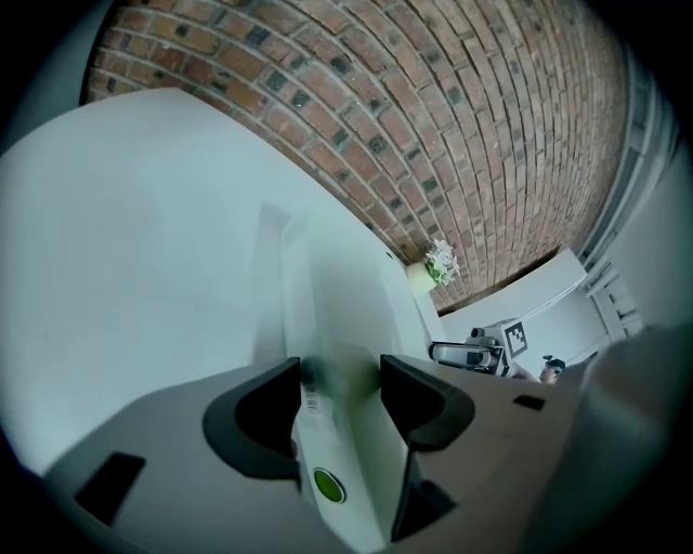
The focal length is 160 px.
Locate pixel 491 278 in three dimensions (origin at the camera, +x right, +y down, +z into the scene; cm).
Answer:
(104.8, 1.3, 93.6)

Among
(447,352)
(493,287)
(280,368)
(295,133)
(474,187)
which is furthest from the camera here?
(493,287)

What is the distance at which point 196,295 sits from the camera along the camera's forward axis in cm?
9.4

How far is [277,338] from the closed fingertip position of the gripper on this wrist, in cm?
6.9

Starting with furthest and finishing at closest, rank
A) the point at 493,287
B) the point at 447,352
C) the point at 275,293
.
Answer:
the point at 493,287 → the point at 447,352 → the point at 275,293

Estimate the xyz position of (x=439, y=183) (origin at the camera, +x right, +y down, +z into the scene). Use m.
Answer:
(0.288, -0.284, 0.415)

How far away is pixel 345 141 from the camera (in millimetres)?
319

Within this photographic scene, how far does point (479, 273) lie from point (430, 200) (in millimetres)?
725

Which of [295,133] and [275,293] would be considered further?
[295,133]

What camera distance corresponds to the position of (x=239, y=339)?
105mm

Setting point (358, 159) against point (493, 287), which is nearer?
point (358, 159)

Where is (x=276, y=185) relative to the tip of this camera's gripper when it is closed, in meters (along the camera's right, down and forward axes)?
(-0.122, -0.208, 0.134)

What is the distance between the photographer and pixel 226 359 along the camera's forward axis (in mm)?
90

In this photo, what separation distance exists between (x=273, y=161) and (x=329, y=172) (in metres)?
0.156

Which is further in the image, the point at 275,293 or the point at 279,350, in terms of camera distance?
the point at 275,293

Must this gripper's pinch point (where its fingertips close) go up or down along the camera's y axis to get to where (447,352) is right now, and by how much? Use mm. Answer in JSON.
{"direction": "down", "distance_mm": 58}

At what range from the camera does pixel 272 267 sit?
16.4 centimetres

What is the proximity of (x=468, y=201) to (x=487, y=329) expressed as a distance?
0.462 meters

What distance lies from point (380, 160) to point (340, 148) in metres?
0.107

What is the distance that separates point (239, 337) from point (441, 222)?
0.662m

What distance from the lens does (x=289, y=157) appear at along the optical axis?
0.334 m

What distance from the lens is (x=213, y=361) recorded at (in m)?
0.083

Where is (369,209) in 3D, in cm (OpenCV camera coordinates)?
(7.9, -20.9, 48.1)

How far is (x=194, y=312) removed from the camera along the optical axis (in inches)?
3.47

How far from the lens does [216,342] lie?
9.1 centimetres

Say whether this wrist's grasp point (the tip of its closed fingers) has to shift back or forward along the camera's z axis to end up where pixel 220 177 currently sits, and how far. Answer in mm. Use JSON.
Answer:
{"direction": "forward", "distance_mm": 48}

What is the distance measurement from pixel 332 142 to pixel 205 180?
0.992 ft
